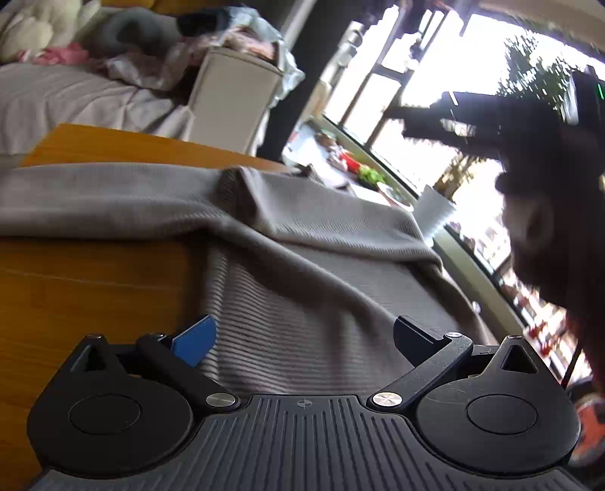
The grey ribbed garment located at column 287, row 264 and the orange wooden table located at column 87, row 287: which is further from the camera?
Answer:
For the grey ribbed garment located at column 287, row 264 versus the orange wooden table located at column 87, row 287, the deeper object is the grey ribbed garment.
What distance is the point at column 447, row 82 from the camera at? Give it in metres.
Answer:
Along the camera's viewing axis, the point at column 447, row 82 is 2.117 metres out.
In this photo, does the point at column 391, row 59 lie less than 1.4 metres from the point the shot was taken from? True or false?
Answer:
False
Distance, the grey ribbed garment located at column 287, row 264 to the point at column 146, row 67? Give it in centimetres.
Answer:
The grey ribbed garment located at column 287, row 264 and the point at column 146, row 67 sit about 93.0 centimetres from each other.
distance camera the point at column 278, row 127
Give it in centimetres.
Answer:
The point at column 278, row 127 sits 138.4 centimetres from the camera.
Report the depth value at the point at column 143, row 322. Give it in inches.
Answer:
Measured from the camera, the point at column 143, row 322 is 5.7 inches away.
